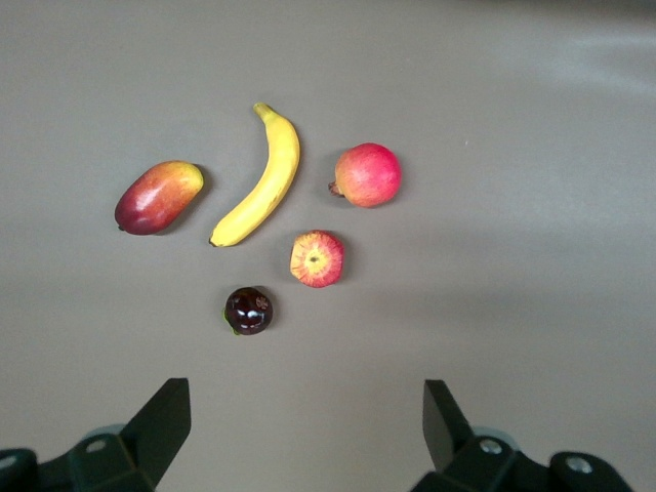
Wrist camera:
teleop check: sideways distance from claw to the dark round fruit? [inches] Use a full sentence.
The left/right gap between the gripper fingers and the dark round fruit measures 4 in to the left.
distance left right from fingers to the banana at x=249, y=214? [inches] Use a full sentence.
Taken left-right from the claw, the banana is located 4 in to the left.
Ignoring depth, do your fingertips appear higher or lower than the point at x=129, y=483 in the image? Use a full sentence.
In the image, the fingertips appear higher than the point at x=129, y=483.
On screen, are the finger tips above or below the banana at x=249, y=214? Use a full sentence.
The finger tips appear below the banana at x=249, y=214 in the image.
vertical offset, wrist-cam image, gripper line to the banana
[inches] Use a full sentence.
The TCP, moving up or down in the tool frame to center on the banana, needs to go 3 in up.
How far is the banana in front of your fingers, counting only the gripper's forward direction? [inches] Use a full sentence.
The forward offset of the banana from the gripper's fingertips along the gripper's axis is 13 in.
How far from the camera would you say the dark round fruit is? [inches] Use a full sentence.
The range from the camera to the dark round fruit is 19 in.
